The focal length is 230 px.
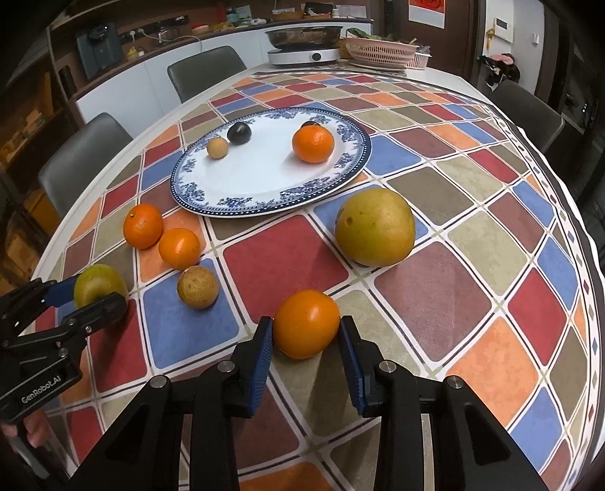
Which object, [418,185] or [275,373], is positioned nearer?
[275,373]

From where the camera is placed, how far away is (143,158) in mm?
290

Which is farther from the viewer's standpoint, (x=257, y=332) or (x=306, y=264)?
(x=306, y=264)

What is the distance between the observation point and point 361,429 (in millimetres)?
96

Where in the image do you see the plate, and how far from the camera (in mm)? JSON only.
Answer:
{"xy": [264, 206], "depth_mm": 169}

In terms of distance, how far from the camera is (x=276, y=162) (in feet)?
0.717

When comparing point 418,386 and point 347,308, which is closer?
point 418,386

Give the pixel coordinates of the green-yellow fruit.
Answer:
(98, 288)

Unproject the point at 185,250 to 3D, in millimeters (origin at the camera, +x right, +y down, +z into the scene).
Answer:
(-82, -7, 143)

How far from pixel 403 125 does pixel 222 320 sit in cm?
32.0

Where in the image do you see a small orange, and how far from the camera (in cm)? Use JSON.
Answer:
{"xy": [306, 323], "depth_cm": 10.4}

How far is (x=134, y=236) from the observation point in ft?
0.512

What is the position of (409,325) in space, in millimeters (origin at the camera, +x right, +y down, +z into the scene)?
(61, 39, 125)

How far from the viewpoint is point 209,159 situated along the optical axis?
0.236 metres

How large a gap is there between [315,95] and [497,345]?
0.441 metres

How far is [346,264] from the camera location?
0.496ft

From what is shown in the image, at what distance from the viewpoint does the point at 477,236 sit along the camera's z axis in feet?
0.510

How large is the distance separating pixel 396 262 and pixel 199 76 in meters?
0.959

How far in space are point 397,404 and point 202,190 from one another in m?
0.217

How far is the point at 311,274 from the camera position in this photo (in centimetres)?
14.9
